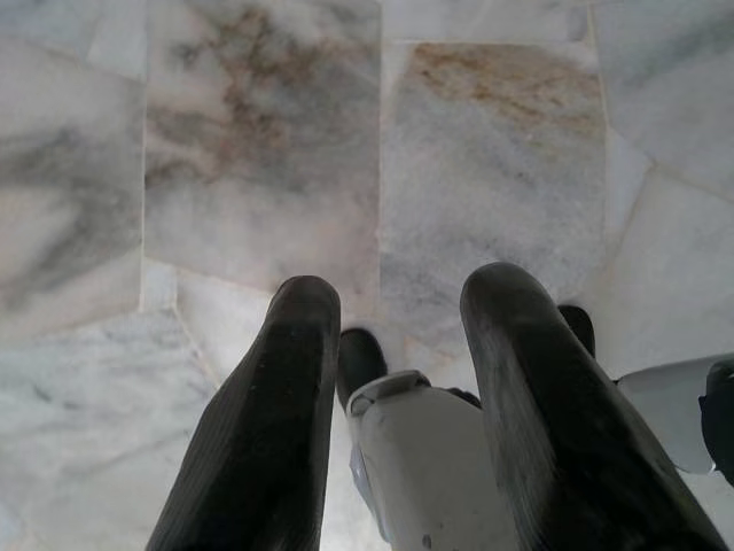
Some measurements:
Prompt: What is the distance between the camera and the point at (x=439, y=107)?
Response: 63.2 centimeters

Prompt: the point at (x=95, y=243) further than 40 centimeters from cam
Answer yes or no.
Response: yes

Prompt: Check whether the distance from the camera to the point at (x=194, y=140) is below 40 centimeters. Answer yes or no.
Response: no

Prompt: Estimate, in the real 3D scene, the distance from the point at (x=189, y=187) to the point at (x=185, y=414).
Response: 30.4 centimeters

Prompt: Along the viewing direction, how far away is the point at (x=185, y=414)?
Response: 62.4 centimeters

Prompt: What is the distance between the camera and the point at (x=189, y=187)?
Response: 61.7 centimeters

